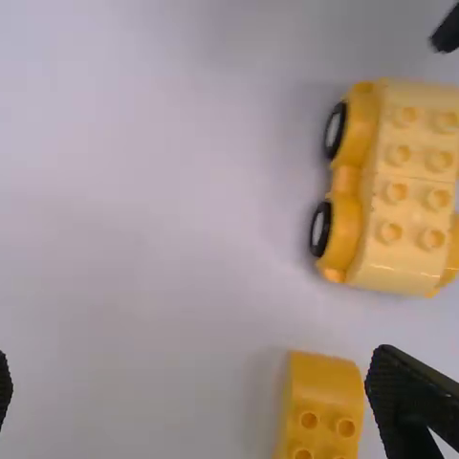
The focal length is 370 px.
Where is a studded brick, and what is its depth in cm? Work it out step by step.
Location: (322, 406)
Edge pixels: (281, 404), (364, 417)
Apparent size = sqrt((364 - 281)^2 + (417 - 404)^2) = 84 px
True size ≈ 3.5 cm
Depth = focal length * true size / apparent size = 370 * 3.5 / 84 = 15.4 cm
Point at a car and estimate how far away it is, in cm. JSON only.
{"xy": [404, 186], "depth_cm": 14.9}
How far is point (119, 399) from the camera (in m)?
0.193
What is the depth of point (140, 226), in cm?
19.8
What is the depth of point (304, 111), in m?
0.194
